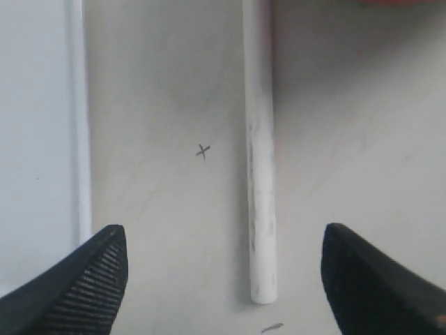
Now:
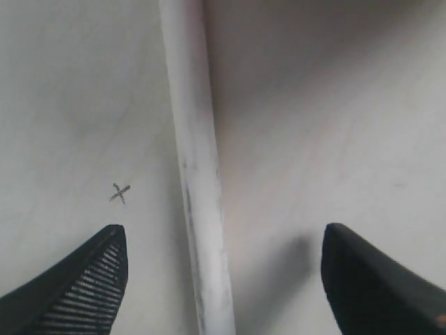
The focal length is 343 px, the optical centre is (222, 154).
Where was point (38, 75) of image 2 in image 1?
[157, 67]
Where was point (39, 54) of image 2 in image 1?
[159, 53]
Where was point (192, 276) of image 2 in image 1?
[249, 216]
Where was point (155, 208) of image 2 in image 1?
[226, 162]
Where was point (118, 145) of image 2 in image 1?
[204, 116]
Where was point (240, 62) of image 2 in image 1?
[294, 58]
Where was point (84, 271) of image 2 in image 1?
on the gripper
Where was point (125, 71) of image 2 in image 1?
[215, 65]
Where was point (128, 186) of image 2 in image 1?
[209, 147]
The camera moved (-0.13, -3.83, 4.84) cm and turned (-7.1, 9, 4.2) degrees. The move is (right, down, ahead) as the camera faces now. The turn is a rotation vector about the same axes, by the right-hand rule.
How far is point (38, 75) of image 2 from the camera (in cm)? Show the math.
In image 1: (157, 67)
Lens distortion: small
Without the rotation = (157, 67) rotated by (7.1, -9, -4.2) degrees = (86, 22)
Parallax in y = 22 - 75 = -53 px
Pixels from centre = 22 - 154 = -132 px
Depth = (focal length * move down - pixels from centre * move ahead) / parallax = (343 * (-3.83) - (-132) * 4.84) / (-53) = (-1313.69 - (-638.88)) / (-53) = -674.81 / (-53) = 12.7 cm
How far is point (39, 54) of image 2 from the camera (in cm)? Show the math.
In image 1: (159, 53)
Lens distortion: small
Without the rotation = (159, 53) rotated by (7.1, -9, -4.2) degrees = (87, 6)
Parallax in x = 87 - 39 = 48 px
Pixels from centre = 87 - 222 = -135 px
Depth = (focal length * move right - pixels from centre * move ahead) / parallax = (343 * (-0.13) - (-135) * 4.84) / 48 = (-44.59 - (-653.4)) / 48 = 608.81 / 48 = 12.7 cm
